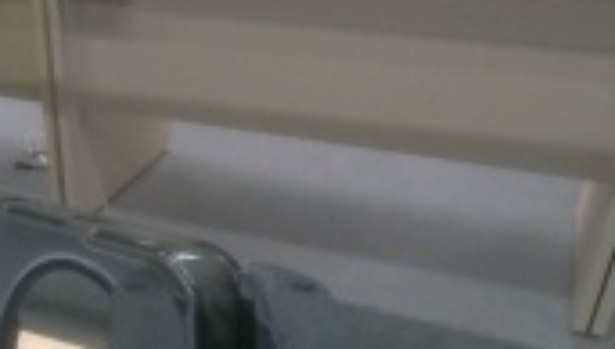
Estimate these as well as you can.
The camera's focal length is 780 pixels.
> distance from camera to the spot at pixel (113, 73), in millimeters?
1726 millimeters
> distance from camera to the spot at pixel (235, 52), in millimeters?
1644 millimeters
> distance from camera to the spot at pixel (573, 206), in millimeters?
2204 millimeters
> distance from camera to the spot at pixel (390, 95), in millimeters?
1610 millimeters
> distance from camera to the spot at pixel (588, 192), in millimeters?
1989 millimeters
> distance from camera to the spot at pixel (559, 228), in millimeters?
2103 millimeters
